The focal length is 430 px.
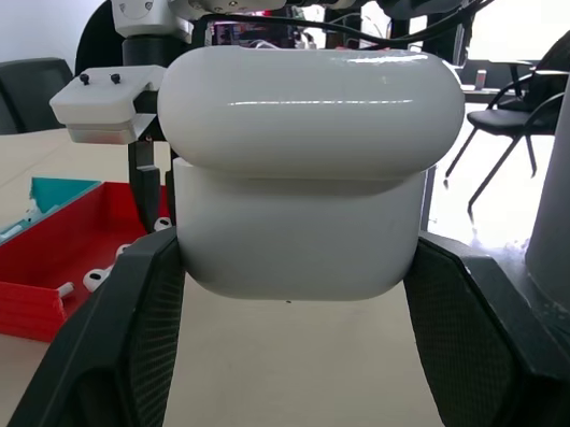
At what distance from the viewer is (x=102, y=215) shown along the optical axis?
1.105 feet

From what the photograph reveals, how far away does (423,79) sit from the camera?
0.072 m

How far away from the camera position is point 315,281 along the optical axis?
0.088m

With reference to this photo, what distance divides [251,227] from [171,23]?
0.753 ft

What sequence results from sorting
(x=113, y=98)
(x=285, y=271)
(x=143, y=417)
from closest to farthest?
(x=143, y=417) → (x=285, y=271) → (x=113, y=98)

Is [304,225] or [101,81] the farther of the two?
[101,81]

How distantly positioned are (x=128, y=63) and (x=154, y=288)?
0.244 m

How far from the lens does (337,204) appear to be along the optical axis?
0.269 ft

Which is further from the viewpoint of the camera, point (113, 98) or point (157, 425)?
point (113, 98)

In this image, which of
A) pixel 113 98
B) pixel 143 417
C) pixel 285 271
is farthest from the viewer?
pixel 113 98

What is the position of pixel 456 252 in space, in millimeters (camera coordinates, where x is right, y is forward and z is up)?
(32, 80, -7)

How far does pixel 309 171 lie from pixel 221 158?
0.61 inches

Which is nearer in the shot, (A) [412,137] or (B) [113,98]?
(A) [412,137]

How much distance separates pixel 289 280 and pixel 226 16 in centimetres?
25.0

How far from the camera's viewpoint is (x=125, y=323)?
0.202 feet

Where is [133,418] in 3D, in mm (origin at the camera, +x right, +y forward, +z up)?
(-23, 62, -31)

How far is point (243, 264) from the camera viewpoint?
8.7 cm

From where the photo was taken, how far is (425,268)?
0.086 metres

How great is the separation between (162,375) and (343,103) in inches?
2.24

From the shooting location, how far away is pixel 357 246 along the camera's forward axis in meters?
0.084

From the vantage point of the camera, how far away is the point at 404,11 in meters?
0.294

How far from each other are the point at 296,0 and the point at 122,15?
0.368 feet

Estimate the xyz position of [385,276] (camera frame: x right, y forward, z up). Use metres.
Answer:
(0.020, 0.088, -0.013)
